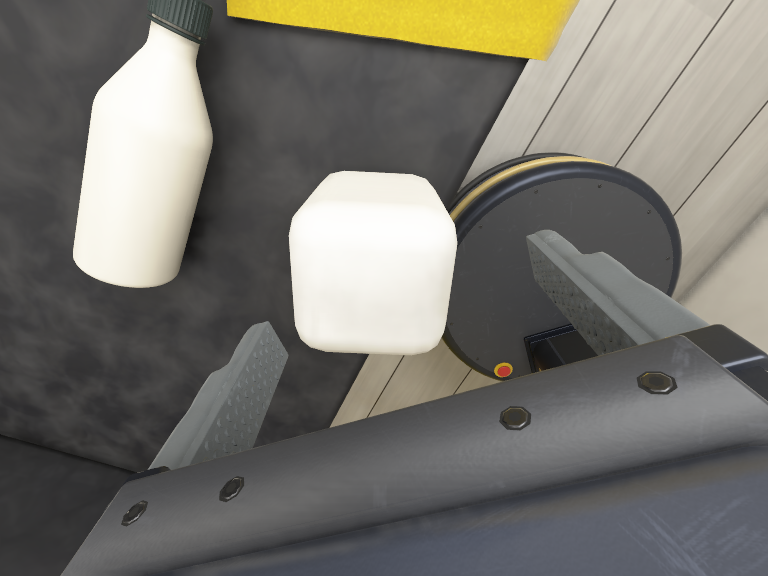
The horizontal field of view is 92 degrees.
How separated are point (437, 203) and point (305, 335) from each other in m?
0.103

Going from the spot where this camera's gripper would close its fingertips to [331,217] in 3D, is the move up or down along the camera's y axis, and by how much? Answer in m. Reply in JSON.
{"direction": "up", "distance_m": 0.039}

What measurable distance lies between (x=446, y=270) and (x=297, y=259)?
0.250 ft

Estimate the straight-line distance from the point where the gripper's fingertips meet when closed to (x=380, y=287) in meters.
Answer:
0.034

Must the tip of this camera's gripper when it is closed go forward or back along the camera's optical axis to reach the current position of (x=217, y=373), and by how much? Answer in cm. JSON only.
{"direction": "back", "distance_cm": 2.3}

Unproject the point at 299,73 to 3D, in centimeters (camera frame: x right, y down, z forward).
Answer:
(-5.9, -15.0, 25.9)

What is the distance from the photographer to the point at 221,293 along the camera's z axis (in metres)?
0.337

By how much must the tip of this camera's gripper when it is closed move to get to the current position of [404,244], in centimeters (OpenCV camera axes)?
(0.4, -2.6, 2.3)

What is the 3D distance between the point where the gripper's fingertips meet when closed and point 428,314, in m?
0.046

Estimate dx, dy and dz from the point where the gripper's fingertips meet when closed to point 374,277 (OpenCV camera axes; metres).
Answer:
(-0.010, -0.010, 0.030)

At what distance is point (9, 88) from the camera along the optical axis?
0.868ft

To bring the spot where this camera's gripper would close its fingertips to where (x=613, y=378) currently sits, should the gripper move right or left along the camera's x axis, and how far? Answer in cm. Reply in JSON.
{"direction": "right", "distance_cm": 3.0}

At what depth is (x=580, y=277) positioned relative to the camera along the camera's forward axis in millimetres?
106

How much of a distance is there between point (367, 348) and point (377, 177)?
4.62 inches

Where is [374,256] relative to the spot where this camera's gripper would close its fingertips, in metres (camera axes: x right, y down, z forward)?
(-0.010, -0.021, 0.025)

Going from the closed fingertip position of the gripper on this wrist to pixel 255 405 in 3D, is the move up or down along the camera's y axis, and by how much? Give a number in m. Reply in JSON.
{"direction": "down", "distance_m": 0.037}

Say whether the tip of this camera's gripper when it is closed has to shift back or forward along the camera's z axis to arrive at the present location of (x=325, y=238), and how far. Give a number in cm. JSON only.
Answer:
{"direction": "forward", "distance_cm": 2.3}

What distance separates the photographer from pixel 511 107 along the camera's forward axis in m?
0.933

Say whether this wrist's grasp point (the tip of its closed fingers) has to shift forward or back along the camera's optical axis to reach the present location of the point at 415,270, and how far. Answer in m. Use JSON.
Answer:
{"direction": "forward", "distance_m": 0.028}

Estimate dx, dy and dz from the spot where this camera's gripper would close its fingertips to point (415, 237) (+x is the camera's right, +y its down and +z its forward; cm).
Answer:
(1.0, -3.0, 2.3)
